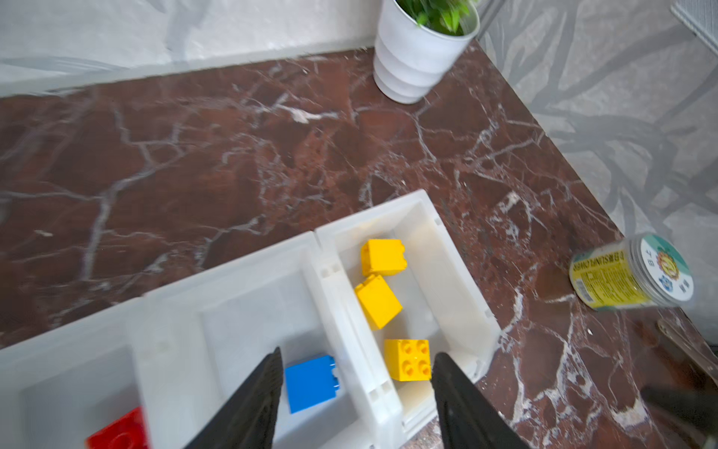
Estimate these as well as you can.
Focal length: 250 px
### Estimate the gripper-frame move that brings the fingertips to the blue lego near [312, 384]. Measure in cm. Roughly is fine. Spell it out.
left four centimetres / down twelve centimetres / forward seven centimetres

### how far to the square yellow brick near [382, 251] from the fingertips
Measure in cm. Roughly is fine. Spell it out.
eighteen centimetres

### Would the hand remain short of the square yellow lego near [380, 303] following a 19 centimetres forward move along its axis?
no

